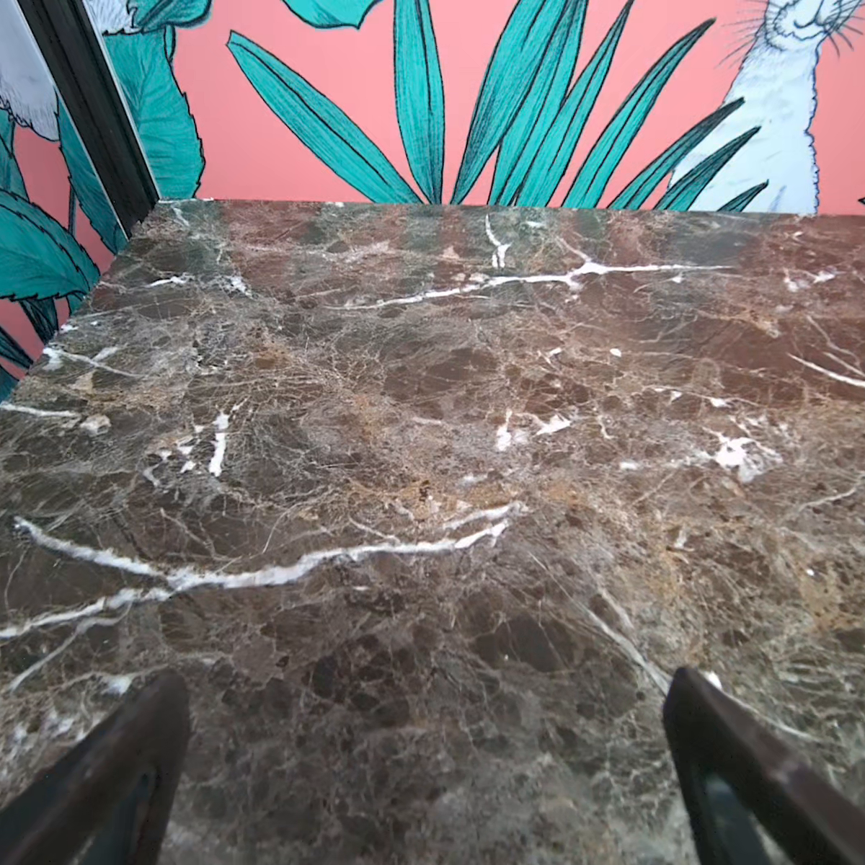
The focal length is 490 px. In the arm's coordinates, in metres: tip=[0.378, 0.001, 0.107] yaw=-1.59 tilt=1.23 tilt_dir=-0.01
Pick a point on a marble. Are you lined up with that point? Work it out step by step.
Marble: at (419, 470)
Going straight down, the gripper lands at: (420, 789)
Error right in the image: about 0.000 m
Error up in the image: about 0.122 m
Image right, in the arm's axes = (cos(yaw), sin(yaw)) = (cos(-1.59), sin(-1.59)) = (-0.019, -1.000)
Image up, in the arm's axes = (-sin(yaw), cos(yaw)) = (1.000, -0.019)
Move = error right * image right + error up * image up = 0.000 * (-0.019, -1.000) + 0.122 * (1.000, -0.019) = (0.122, -0.002) m
Target = tip + move = (0.378, 0.001) + (0.122, -0.002) = (0.500, -0.001) m
Length of the move = sqrt(0.122^2 + (-0.002)^2) = 0.122 m
Lined up (within 0.02 m)? 0.122 >= 0.02, so no
